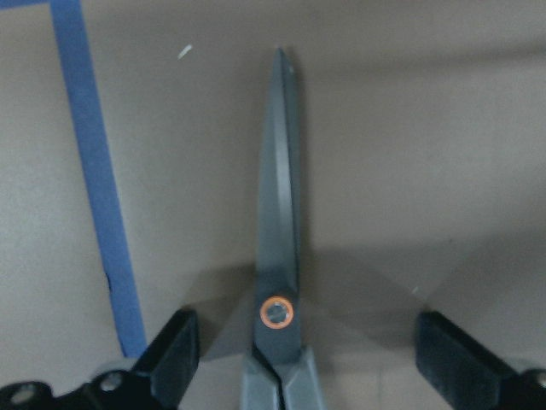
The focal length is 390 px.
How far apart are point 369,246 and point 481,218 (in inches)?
1.47

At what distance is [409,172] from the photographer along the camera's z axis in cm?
12.8

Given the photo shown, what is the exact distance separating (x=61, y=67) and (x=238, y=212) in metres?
0.07

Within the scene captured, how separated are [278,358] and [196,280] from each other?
0.128 ft

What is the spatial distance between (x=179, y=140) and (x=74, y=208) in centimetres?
4.4

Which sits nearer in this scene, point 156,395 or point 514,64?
point 156,395

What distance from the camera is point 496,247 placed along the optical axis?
5.12 inches

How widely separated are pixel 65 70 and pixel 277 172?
0.08 meters

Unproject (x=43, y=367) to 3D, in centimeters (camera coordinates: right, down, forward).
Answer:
(-8.5, 6.0, 14.3)

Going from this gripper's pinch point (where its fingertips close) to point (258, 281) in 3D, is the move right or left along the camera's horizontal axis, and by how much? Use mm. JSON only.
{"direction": "left", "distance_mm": 18}

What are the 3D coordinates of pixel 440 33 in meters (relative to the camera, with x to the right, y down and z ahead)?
(0.051, -0.053, 0.122)

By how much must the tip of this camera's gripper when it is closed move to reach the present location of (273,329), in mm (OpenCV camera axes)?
(-13, -16, -25)

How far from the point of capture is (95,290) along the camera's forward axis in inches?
5.45

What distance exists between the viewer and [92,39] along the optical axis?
0.415 feet

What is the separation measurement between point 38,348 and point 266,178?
10.3 centimetres

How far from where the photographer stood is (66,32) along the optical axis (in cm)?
12.7

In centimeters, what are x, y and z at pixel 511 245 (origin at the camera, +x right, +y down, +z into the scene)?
(7.7, 1.4, 13.0)

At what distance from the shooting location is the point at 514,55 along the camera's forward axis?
122 mm

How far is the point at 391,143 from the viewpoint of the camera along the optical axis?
127 millimetres

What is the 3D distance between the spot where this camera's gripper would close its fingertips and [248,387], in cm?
3.3

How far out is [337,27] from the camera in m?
0.12

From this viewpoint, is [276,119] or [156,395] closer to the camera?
[156,395]

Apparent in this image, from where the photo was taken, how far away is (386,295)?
5.26 inches

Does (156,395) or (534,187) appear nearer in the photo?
(156,395)
